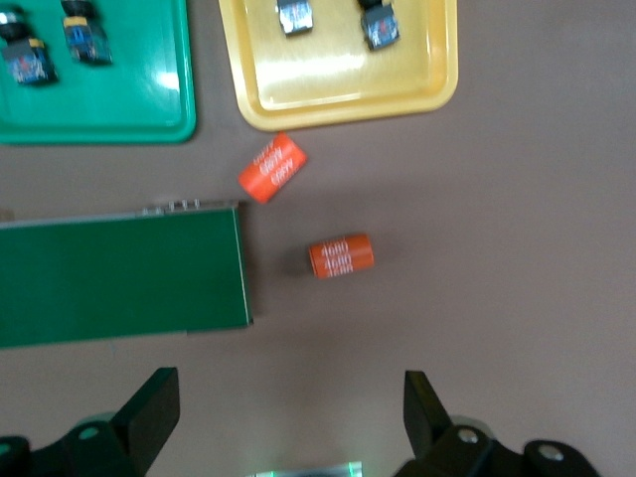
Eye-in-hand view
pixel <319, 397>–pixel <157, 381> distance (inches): 20.1
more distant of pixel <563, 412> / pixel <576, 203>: pixel <563, 412>
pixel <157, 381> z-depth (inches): 5.3
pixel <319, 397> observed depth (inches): 23.8
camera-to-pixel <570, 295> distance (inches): 23.1
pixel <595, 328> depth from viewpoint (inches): 23.9
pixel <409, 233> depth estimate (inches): 21.2
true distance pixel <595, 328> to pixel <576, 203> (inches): 8.5
